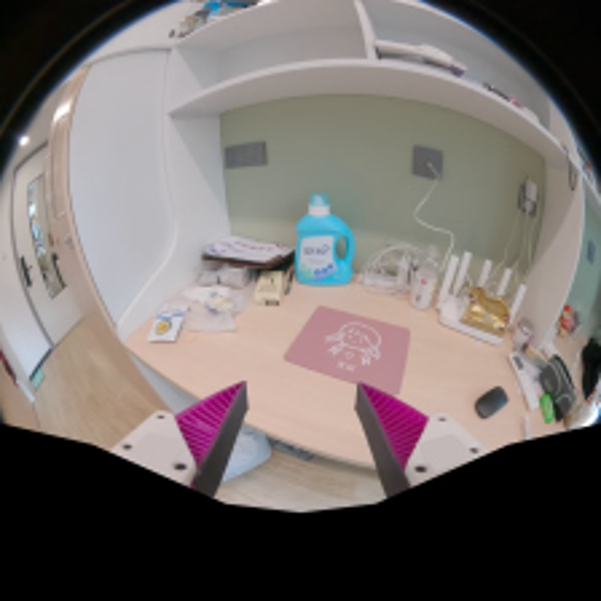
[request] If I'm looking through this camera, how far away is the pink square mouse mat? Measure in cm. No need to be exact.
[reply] 55 centimetres
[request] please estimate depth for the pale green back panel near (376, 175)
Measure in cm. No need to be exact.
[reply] 60 centimetres
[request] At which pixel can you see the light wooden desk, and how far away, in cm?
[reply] (283, 376), 47 centimetres
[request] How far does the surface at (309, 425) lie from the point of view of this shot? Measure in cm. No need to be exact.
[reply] 38 centimetres
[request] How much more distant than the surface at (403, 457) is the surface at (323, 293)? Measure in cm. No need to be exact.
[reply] 63 centimetres
